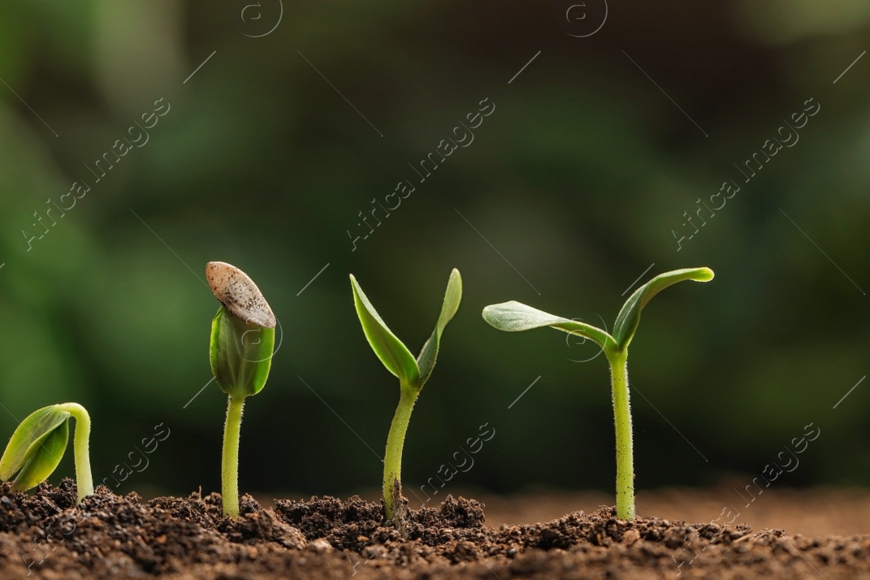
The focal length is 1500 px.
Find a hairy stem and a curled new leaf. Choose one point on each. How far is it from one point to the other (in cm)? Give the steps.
Hairy stem: pixel (623, 436), depth ≈ 27.3 cm
Curled new leaf: pixel (538, 320), depth ≈ 26.1 cm
Offset across the image ≈ 2.8 cm
Depth offset = 27.3 - 26.1 = 1.2 cm
Total distance = √(offset across the image² + depth offset²) = √(2.8² + 1.2²) = 3.0 cm
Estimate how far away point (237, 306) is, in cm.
26.6
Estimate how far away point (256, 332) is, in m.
0.27
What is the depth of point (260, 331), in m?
0.27
